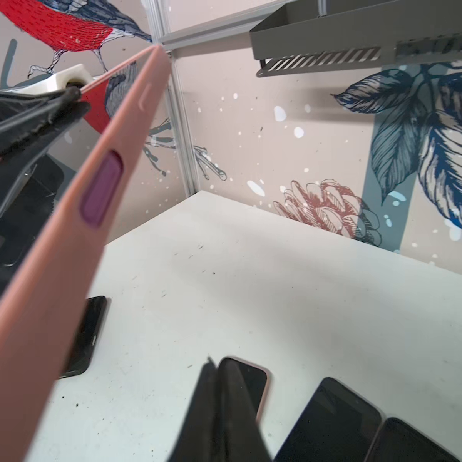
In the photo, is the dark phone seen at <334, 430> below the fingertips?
Yes.
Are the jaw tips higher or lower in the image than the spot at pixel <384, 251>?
Lower.
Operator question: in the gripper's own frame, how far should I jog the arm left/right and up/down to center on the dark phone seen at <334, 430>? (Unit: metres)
Right: 0.13 metres, down: 0.24 metres.
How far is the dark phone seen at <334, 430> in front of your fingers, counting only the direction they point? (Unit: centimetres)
~10 centimetres.
